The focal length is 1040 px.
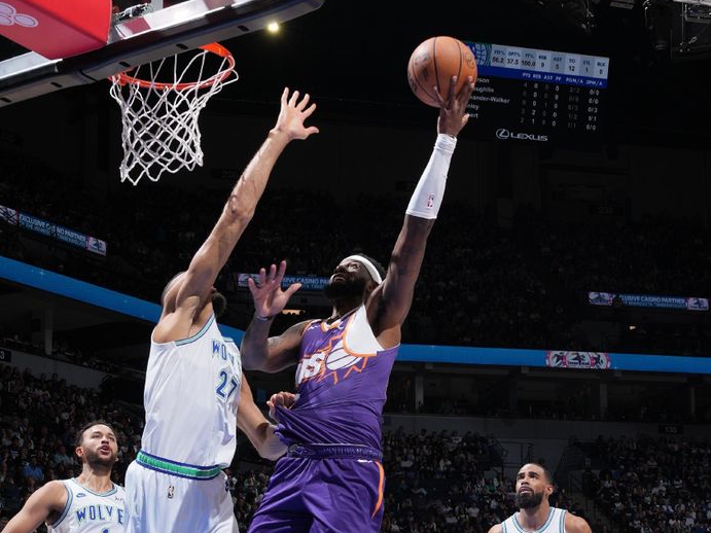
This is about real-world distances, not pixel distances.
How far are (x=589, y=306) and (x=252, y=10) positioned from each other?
26727 millimetres

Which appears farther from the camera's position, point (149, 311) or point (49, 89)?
point (149, 311)

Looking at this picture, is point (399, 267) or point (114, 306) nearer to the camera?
point (399, 267)

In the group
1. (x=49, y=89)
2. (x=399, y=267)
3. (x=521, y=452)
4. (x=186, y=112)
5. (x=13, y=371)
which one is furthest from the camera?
(x=521, y=452)

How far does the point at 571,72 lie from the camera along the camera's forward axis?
20723 millimetres

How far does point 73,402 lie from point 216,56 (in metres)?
14.5

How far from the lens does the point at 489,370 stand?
30751 millimetres

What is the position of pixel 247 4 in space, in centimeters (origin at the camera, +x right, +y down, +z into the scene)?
(-51, -123, 488)

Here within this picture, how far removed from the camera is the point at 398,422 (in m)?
28.7

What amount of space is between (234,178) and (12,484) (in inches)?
629

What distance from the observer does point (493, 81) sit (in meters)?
20.2

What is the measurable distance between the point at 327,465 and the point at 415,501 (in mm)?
20052

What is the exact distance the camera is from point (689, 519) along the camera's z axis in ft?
79.2

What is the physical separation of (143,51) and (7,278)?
1764cm

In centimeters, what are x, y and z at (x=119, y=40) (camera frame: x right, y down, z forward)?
(-119, -114, 527)

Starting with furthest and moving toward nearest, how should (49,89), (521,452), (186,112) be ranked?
(521,452)
(186,112)
(49,89)

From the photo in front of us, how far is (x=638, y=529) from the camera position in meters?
23.9

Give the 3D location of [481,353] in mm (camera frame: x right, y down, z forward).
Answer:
(3399, 2354, 28163)

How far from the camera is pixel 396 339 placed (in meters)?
4.40

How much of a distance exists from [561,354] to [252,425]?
24525 millimetres

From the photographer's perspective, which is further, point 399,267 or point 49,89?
point 49,89

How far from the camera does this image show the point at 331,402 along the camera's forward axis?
4265 millimetres

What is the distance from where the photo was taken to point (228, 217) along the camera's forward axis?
4437 mm
